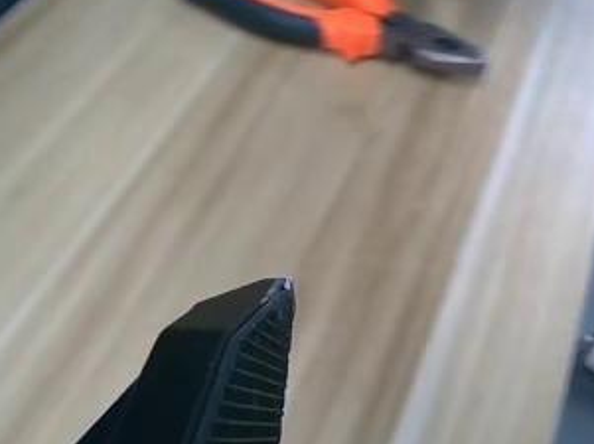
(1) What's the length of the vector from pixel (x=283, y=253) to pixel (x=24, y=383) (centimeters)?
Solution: 10.1 centimetres
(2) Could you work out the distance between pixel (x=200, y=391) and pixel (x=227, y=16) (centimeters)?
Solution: 33.4 centimetres
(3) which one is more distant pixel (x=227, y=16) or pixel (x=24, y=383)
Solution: pixel (x=227, y=16)
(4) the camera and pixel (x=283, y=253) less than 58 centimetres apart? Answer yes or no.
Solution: yes
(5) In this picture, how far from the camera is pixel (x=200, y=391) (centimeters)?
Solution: 7.3 centimetres
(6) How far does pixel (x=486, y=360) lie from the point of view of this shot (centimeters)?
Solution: 28.6 centimetres
